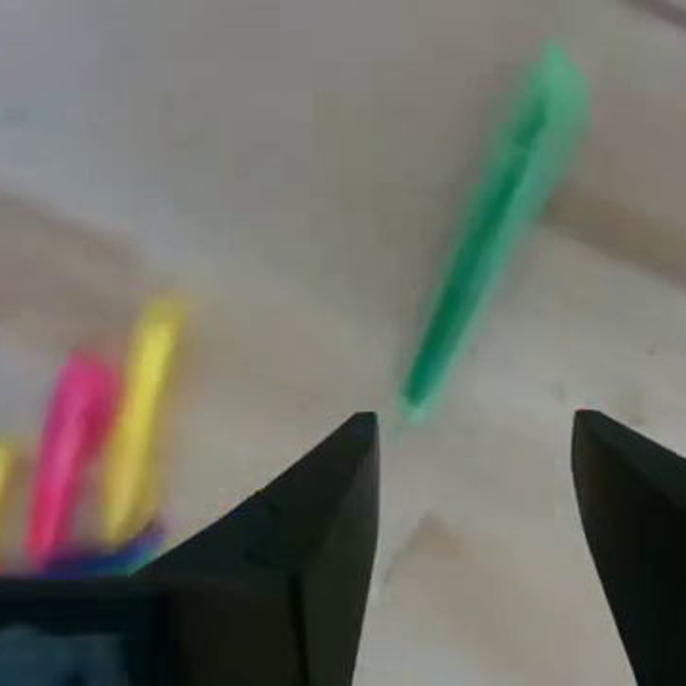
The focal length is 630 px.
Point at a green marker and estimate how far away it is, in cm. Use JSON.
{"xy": [540, 132], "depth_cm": 12.6}
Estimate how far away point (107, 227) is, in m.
0.152
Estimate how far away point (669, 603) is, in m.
0.078
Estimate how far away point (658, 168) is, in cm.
12.6
